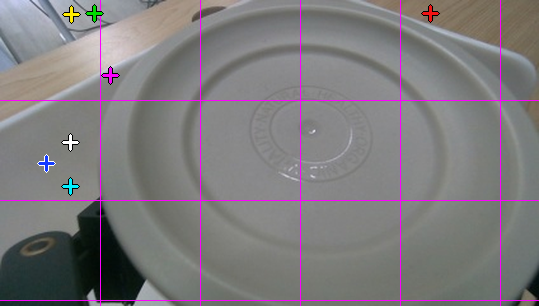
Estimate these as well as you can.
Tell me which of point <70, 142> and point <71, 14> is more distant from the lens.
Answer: point <71, 14>
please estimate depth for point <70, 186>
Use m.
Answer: 0.124
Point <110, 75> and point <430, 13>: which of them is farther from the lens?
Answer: point <430, 13>
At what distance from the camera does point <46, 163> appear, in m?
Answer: 0.112
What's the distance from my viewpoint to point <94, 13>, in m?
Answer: 1.606
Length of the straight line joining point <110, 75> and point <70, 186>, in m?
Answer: 0.054
